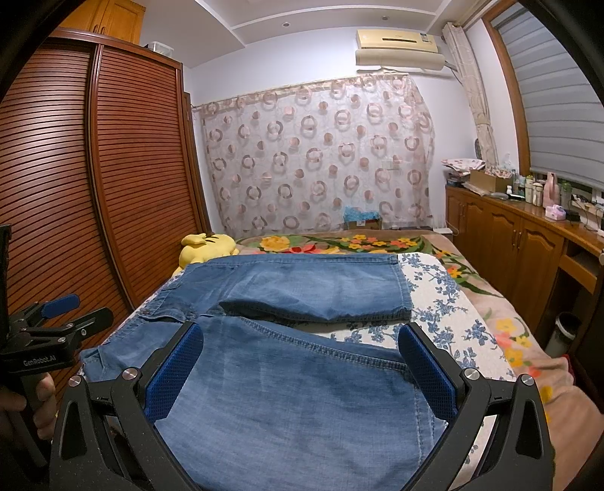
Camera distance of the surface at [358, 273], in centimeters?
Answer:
43.9 centimeters
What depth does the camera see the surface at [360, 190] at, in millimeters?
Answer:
2008 millimeters
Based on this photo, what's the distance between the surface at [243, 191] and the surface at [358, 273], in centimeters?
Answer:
198.6 centimeters
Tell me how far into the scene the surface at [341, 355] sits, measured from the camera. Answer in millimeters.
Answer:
252 millimeters
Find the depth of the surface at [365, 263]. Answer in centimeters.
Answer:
47.4 centimeters
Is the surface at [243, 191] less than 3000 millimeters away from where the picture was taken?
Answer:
yep
